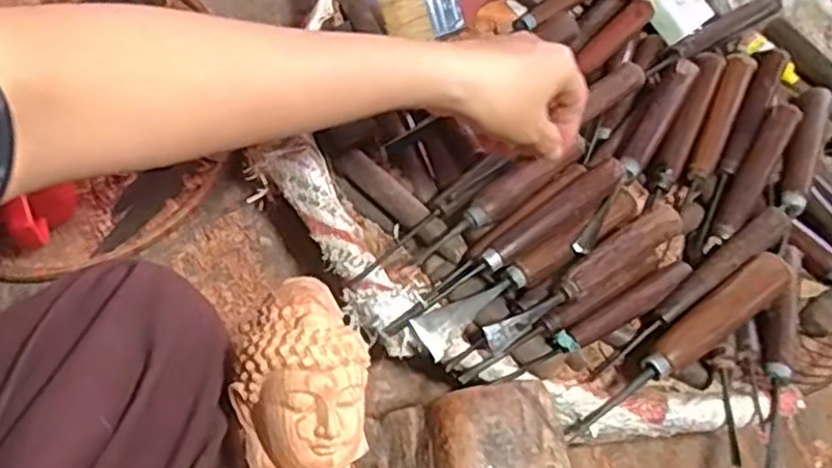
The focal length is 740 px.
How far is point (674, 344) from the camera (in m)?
0.463
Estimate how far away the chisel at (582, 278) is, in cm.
49.2
